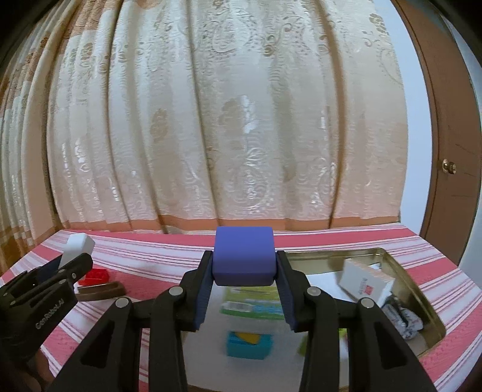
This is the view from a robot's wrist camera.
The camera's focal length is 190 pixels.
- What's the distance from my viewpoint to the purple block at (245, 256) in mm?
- about 109 mm
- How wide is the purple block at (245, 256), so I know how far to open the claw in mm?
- about 38 mm
